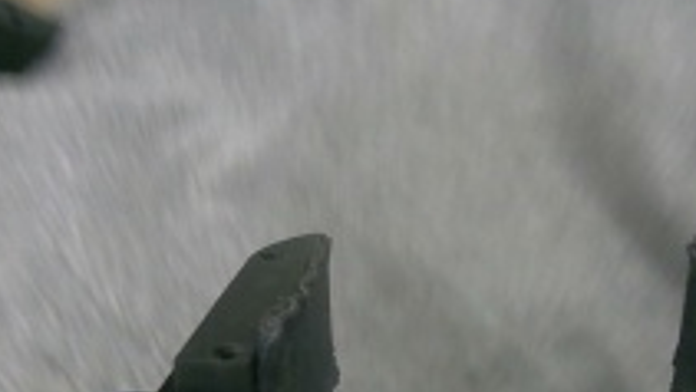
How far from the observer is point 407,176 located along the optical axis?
174 millimetres

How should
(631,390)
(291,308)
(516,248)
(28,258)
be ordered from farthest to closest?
(28,258)
(516,248)
(631,390)
(291,308)

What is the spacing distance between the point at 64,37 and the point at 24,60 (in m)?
0.021

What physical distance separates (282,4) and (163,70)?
3.8 cm

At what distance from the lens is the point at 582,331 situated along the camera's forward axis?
0.145 meters

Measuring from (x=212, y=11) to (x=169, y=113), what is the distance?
38mm

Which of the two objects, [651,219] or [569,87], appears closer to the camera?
[651,219]

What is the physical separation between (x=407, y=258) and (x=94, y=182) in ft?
0.271

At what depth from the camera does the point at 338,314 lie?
0.157 metres

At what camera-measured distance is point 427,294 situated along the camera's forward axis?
15.6cm

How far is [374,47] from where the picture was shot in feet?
0.651

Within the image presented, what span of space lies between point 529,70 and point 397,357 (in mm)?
85

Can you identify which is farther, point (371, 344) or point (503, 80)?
point (503, 80)

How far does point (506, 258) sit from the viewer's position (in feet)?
0.515

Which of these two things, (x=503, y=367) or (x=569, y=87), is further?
(x=569, y=87)

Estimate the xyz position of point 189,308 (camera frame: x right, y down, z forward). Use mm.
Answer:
(-34, 25, 164)

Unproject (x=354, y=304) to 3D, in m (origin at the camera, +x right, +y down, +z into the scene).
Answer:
(0.002, 0.024, 0.157)

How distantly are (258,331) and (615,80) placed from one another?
13.6 centimetres

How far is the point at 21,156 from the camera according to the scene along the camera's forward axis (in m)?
0.197

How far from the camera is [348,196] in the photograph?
173 mm

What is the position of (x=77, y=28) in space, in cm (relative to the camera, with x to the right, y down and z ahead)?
(-7.6, -4.8, 22.0)

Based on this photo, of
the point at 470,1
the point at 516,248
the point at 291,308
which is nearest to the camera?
the point at 291,308

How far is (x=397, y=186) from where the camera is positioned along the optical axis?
0.567ft
